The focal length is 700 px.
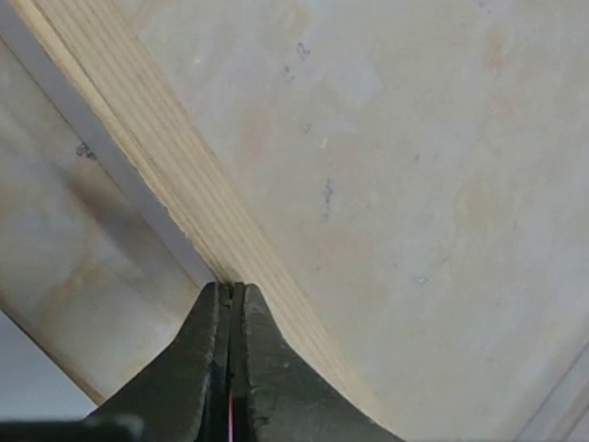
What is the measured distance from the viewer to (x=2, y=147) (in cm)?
12.9

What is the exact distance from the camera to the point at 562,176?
256 mm

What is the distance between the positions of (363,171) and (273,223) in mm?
32

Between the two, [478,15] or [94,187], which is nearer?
[94,187]

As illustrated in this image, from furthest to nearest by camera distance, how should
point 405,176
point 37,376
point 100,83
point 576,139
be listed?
point 576,139 > point 405,176 > point 37,376 > point 100,83

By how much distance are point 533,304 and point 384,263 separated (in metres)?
0.087

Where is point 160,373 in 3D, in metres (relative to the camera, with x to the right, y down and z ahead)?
(-0.018, 0.020, 0.092)

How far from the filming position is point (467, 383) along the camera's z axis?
0.255m

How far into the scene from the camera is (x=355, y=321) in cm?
20.8

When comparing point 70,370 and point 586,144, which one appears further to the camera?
point 586,144

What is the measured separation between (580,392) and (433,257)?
0.119 metres

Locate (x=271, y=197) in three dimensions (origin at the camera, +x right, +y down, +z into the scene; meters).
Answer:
(-0.006, -0.006, 0.175)

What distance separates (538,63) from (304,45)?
0.317 ft

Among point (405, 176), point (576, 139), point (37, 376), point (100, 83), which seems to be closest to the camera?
point (100, 83)

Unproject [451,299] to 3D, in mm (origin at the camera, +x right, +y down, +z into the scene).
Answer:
(51, 25, 234)

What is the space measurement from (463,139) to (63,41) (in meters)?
0.136

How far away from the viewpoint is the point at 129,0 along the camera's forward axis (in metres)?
0.137

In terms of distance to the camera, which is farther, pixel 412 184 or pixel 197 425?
pixel 412 184

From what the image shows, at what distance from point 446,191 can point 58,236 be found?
12.2 centimetres

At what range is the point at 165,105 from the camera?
0.420 feet

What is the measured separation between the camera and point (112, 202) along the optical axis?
14.7cm

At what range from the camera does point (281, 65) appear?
0.543 ft

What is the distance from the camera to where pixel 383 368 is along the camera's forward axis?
22.2 centimetres
